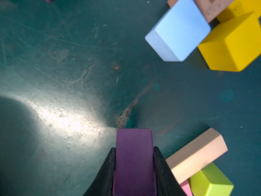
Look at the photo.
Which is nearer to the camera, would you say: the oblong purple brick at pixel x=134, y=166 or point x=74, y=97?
The oblong purple brick at pixel x=134, y=166
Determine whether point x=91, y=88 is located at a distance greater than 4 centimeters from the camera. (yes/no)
Yes
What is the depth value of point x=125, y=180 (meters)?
0.077 meters
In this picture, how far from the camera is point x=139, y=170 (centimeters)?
7.9 centimeters
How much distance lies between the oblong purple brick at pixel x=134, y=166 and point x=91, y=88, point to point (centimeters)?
7.0 centimeters
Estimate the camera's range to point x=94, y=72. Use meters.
0.100 meters
